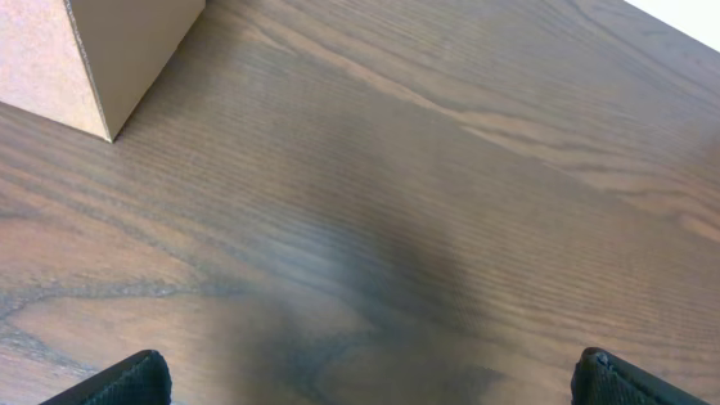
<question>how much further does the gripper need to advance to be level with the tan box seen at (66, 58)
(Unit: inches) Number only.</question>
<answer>4.9</answer>
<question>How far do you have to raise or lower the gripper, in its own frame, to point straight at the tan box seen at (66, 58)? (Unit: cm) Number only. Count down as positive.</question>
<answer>-6.4</answer>
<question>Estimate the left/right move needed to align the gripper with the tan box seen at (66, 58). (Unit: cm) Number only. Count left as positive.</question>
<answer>13.4</answer>
